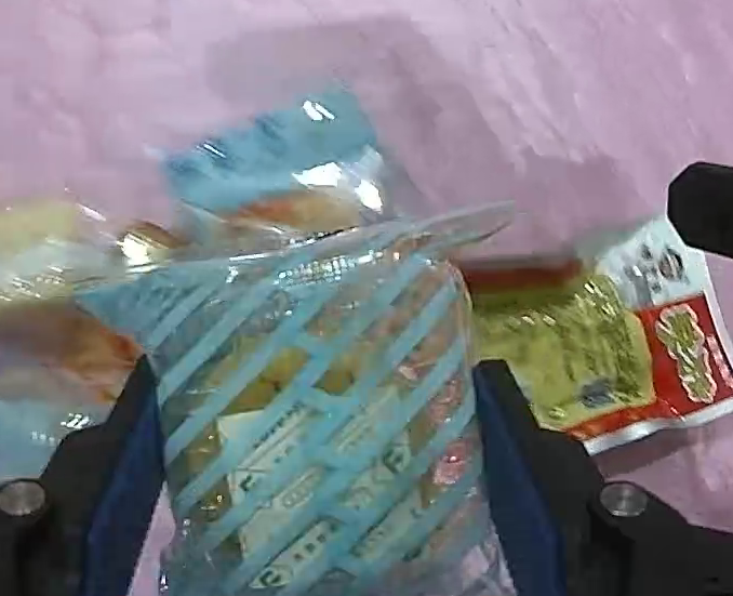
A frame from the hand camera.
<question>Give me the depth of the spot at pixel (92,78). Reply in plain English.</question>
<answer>The spot at pixel (92,78) lies at roughly 23.3 centimetres from the camera.</answer>
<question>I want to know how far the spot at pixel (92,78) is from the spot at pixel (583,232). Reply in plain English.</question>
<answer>As the crow flies, the spot at pixel (92,78) to the spot at pixel (583,232) is 19.9 centimetres.</answer>
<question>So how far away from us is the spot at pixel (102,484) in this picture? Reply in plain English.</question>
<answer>The spot at pixel (102,484) appears at a camera distance of 8.0 centimetres.</answer>
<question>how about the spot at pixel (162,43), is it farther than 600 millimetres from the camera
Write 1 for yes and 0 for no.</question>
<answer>0</answer>
